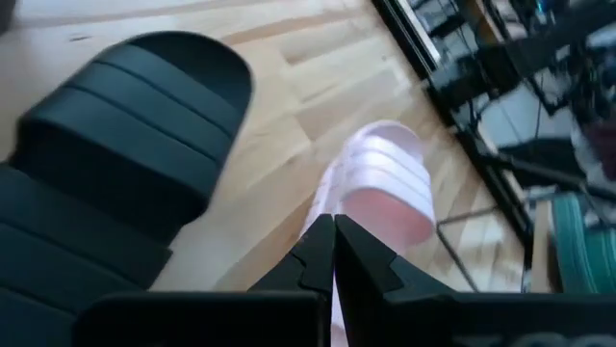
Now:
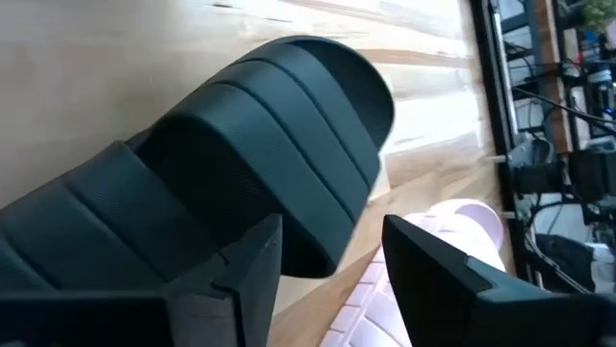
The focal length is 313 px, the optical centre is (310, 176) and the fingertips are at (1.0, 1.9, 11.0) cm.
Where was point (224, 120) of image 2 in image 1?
[66, 114]
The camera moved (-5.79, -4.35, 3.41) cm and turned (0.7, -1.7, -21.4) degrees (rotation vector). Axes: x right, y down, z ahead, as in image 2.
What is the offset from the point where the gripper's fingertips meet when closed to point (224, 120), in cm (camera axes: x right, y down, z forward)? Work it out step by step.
In image 1: (66, 114)
Lens distortion: small
Without the rotation = (66, 114) rotated by (-0.7, 1.7, 21.4) degrees = (119, 38)
Shift in x = 119 - 224 = -105 px
Pixels from centre = 119 - 310 = -191 px
Depth = (focal length * move right - pixels from centre * move ahead) / shift = (313 * (-5.79) - (-191) * 3.41) / (-105) = (-1812.27 - (-651.31)) / (-105) = -1160.96 / (-105) = 11.1 cm
Right of the camera = (x - centre x) * depth / focal length = (224 - 310) * 11.1 / 313 = -3.0 cm
Down from the camera = (y - centre y) * depth / focal length = (120 - 176) * 11.1 / 313 = -2.0 cm
From the fingertips = (right, down, depth) - fingertips = (-3.0, -2.0, 11.1) - (1.0, 1.9, 11.0) = (-4.0, -3.9, 0.1) cm
Between the fingers? no
